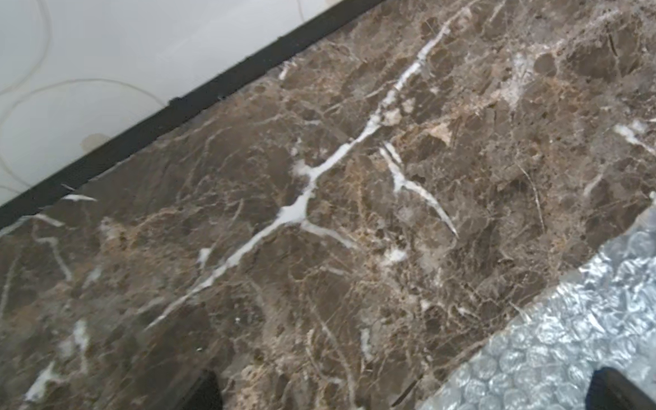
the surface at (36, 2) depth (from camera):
226 mm
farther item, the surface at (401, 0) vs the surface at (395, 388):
the surface at (401, 0)
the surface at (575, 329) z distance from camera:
186 mm
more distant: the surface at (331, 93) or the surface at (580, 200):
the surface at (331, 93)
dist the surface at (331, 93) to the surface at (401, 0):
86 mm
